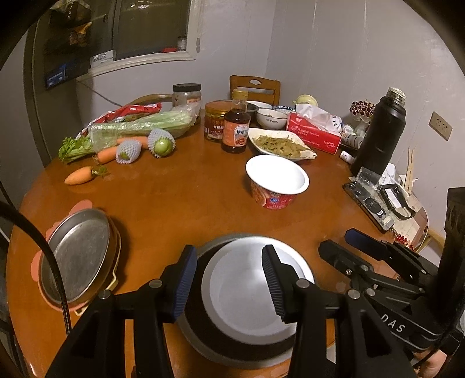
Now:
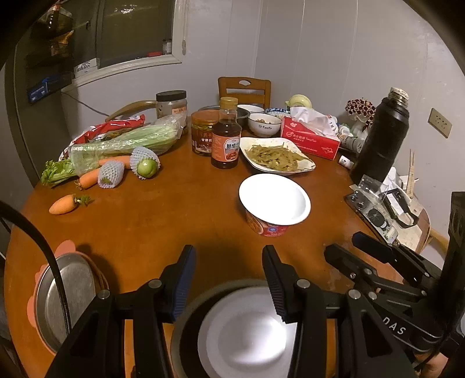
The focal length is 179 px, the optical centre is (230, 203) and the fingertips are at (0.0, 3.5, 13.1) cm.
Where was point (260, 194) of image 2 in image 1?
[264, 172]
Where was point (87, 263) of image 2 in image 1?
[104, 216]
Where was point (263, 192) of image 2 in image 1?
[267, 170]
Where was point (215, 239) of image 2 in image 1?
[222, 208]
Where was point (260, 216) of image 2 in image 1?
[264, 184]
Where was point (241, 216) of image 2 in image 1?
[246, 190]
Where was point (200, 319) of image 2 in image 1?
[204, 264]
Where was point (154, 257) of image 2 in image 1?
[165, 219]
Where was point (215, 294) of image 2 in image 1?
[220, 243]
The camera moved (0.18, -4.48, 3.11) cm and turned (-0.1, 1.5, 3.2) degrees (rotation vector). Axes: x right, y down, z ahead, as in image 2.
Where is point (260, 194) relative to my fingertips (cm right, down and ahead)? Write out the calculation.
Same point in image 1: (264, 172)
Lens distortion: small
Corrected for the turn = (264, 172) rotated by (0.1, -1.5, -3.2) degrees = (257, 170)
Disparity in y = 170 - 194 = -24 px
Pixels from centre = 170 - 203 = -33 px
Depth = (focal length × move down - pixels from centre × move ahead) / disparity = (179 × (-4.48) - (-33) × 3.11) / (-24) = (-801.92 - (-102.63)) / (-24) = -699.29 / (-24) = 29.1 cm
Right of the camera = (x - centre x) × depth / focal length = (260 - 230) × 29.1 / 179 = 4.9 cm
Down from the camera = (y - centre y) × depth / focal length = (194 - 203) × 29.1 / 179 = -1.5 cm
Offset = (right, down, depth) - fingertips = (4.9, -1.5, 29.1) - (0.0, 3.5, 13.1) = (4.9, -5.0, 16.0) cm
Between the fingers? no
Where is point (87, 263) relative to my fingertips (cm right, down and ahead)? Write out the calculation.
Same point in image 1: (104, 216)
Lens distortion: too large to triangulate
Depth by eye ≈ 14.7 cm
Right of the camera ≈ -16.5 cm
Down from the camera ≈ 6.9 cm
Offset = (right, down, depth) - fingertips = (-16.5, 6.9, 14.7) - (0.0, 3.5, 13.1) = (-16.5, 3.4, 1.6) cm
Between the fingers? no
